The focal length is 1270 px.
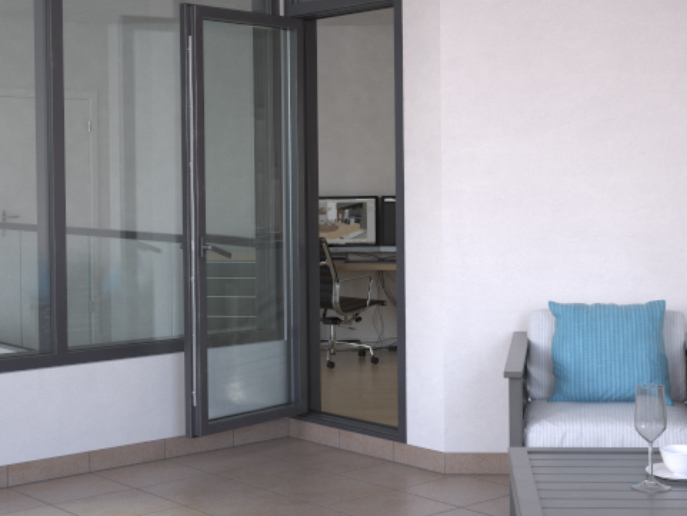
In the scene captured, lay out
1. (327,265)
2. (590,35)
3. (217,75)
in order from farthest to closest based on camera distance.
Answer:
(327,265)
(217,75)
(590,35)

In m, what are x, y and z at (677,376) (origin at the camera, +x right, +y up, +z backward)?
(1.39, -0.49, -5.27)

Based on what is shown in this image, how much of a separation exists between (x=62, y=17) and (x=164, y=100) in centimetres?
66

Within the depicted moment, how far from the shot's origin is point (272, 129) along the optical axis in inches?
248

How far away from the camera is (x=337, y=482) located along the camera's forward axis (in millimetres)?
5629

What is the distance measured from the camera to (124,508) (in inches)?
207

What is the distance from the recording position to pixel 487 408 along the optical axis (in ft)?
18.7

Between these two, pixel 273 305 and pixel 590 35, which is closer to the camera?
pixel 590 35

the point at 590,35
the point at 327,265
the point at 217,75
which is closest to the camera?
the point at 590,35

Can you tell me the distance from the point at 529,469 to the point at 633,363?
4.96 feet

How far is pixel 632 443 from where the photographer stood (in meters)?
4.81

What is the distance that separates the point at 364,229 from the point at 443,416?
189 inches

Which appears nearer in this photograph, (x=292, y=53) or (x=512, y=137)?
(x=512, y=137)

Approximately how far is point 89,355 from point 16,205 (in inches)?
30.5

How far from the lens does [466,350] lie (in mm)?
5700

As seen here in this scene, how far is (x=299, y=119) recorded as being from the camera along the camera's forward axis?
638 cm

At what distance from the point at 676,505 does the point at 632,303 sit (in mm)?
2338

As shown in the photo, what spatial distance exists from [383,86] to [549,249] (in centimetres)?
506

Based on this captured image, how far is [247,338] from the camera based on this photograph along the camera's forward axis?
20.4 ft

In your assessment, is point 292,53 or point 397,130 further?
point 292,53

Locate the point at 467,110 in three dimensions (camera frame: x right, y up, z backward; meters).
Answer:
(0.56, 0.66, -5.63)

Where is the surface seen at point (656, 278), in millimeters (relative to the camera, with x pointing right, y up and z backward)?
(1389, -88, -5600)

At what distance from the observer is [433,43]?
565 centimetres
